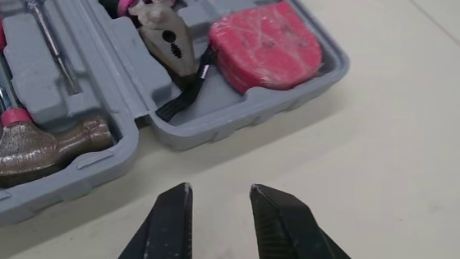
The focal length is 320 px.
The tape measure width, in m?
0.058 m
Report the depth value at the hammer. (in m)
0.130 m
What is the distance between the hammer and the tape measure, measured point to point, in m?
0.132 m
